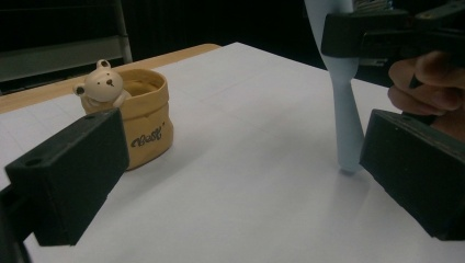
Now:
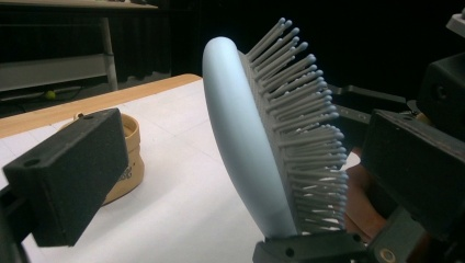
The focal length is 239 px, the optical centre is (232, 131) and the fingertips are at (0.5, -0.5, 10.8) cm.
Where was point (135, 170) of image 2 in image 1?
[165, 130]
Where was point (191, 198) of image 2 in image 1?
[227, 162]
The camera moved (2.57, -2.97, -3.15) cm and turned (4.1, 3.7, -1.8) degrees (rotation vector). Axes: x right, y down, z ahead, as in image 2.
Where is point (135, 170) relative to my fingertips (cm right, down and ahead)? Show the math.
In image 1: (165, 130)
Lens distortion: small
Without the rotation = (165, 130) rotated by (-4.1, -3.7, 1.8) degrees = (148, 145)
Parallax in y = 145 - 170 = -25 px
Pixels from centre = 145 - 131 = 14 px
Depth = (focal length * move down - pixels from centre * move ahead) / parallax = (239 * (-2.97) - 14 * (-3.15)) / (-25) = (-709.83 - (-44.1)) / (-25) = -665.73 / (-25) = 26.6 cm
Right of the camera = (x - centre x) * depth / focal length = (135 - 232) * 26.6 / 239 = -10.8 cm
Down from the camera = (y - centre y) * depth / focal length = (170 - 131) * 26.6 / 239 = 4.3 cm
Offset = (right, down, depth) - fingertips = (-10.8, 4.3, 26.6) - (0.5, -0.5, 10.8) = (-11.3, 4.8, 15.8) cm
Would the fingertips close on that exact spot? no
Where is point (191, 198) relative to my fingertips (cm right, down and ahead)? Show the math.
In image 1: (227, 162)
Lens distortion: small
Without the rotation = (227, 162) rotated by (-4.1, -3.7, 1.8) degrees = (210, 179)
Parallax in x = 210 - 191 = 19 px
Pixels from centre = 210 - 232 = -22 px
Depth = (focal length * move right - pixels from centre * move ahead) / parallax = (239 * 2.57 - (-22) * (-3.15)) / 19 = (614.23 - 69.3) / 19 = 544.93 / 19 = 28.7 cm
Right of the camera = (x - centre x) * depth / focal length = (191 - 232) * 28.7 / 239 = -4.9 cm
Down from the camera = (y - centre y) * depth / focal length = (198 - 131) * 28.7 / 239 = 8.0 cm
Offset = (right, down, depth) - fingertips = (-4.9, 8.0, 28.7) - (0.5, -0.5, 10.8) = (-5.4, 8.5, 17.9) cm
Would the fingertips close on that exact spot? no
